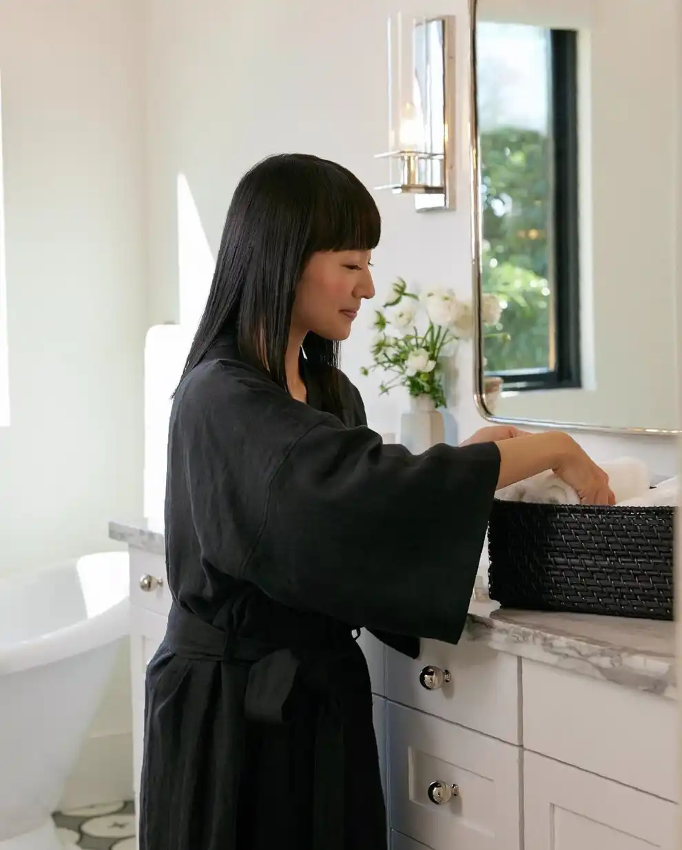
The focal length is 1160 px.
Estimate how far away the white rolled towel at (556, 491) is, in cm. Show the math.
Opposite edges: (495, 497), (648, 473)
Real size ≈ 20.0 cm
Size in pixels = sqrt((648 - 495)^2 + (497 - 473)^2) = 155 px
Depth = focal length * real size / size in pixels = 1160 * 20.0 / 155 = 149.7 cm
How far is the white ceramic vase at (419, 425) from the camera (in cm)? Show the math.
Opposite edges: (419, 396), (419, 453)
Real size ≈ 10.6 cm
Size in pixels = 453 - 396 = 57 px
Depth = focal length * real size / size in pixels = 1160 * 10.6 / 57 = 215.7 cm
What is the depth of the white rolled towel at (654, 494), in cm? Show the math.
Opposite edges: (619, 503), (678, 503)
Real size ≈ 7.3 cm
Size in pixels = 678 - 619 = 59 px
Depth = focal length * real size / size in pixels = 1160 * 7.3 / 59 = 143.5 cm
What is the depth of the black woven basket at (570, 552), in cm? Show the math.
Opposite edges: (488, 553), (673, 561)
Real size ≈ 22.2 cm
Size in pixels = sqrt((673 - 488)^2 + (561 - 553)^2) = 185 px
Depth = focal length * real size / size in pixels = 1160 * 22.2 / 185 = 139.2 cm
